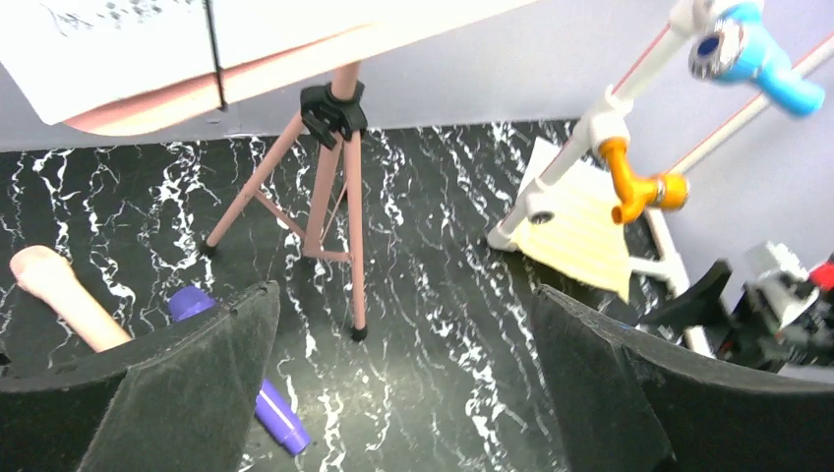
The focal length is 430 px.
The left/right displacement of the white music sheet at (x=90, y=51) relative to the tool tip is 0.12 m to the left.
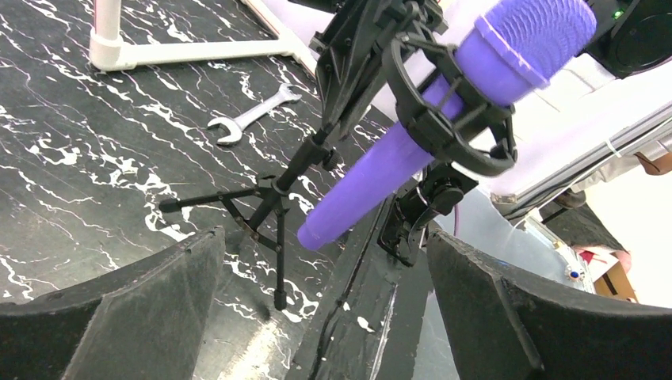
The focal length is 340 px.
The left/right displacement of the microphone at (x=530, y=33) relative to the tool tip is 0.09 m to the right.
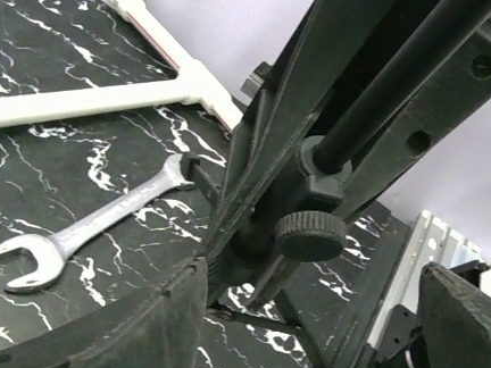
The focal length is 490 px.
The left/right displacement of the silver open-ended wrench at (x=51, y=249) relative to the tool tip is 0.20 m to the left.
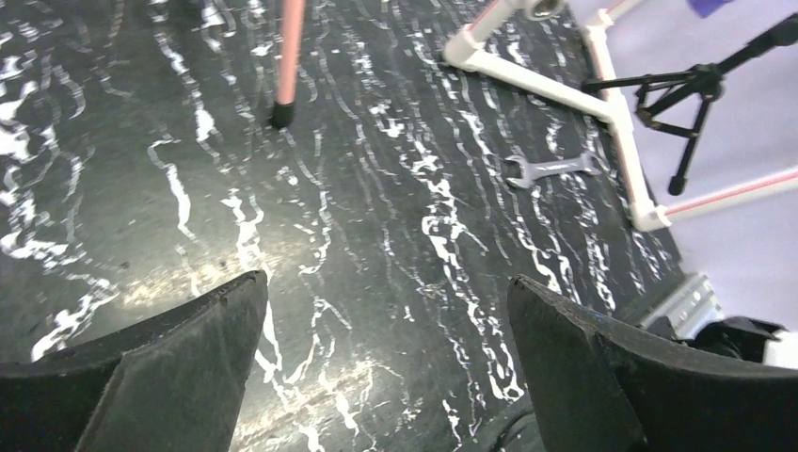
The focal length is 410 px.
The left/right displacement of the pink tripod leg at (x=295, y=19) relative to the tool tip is 0.07 m to the left.
